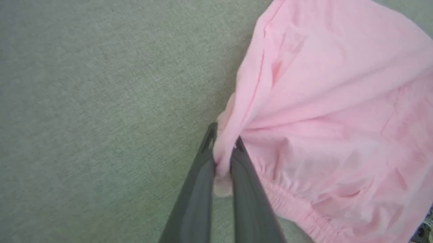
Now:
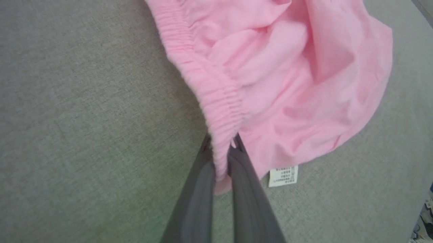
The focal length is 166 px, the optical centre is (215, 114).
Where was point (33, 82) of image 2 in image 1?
[81, 18]
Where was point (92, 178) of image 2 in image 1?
[128, 89]
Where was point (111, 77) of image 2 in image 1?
[140, 15]
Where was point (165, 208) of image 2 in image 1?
[186, 115]
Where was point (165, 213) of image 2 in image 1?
[186, 120]
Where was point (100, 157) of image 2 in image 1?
[134, 74]
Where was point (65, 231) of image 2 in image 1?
[109, 127]
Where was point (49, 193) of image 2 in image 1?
[96, 98]
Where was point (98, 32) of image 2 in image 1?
out of view
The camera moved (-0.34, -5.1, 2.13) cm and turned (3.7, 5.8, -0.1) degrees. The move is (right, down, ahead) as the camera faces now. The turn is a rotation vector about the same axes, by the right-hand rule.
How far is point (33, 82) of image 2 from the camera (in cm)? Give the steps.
In image 1: (81, 18)
Lens distortion: too large to triangulate
Estimated depth ≈ 10.5 cm
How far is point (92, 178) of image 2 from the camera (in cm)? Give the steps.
In image 1: (128, 89)
Lens distortion: small
With the camera's turn undone = (128, 89) rotated by (-3.7, -5.8, 0.1) degrees = (106, 99)
Parallax in y = 99 − 178 = -79 px
Pixels from centre = 99 − 114 = -15 px
Depth = (focal length × move down − pixels from centre × move ahead) / parallax = (166 × (-5.1) − (-15) × 2.13) / (-79) = (-846.6 − (-31.95)) / (-79) = -814.65 / (-79) = 10.3 cm
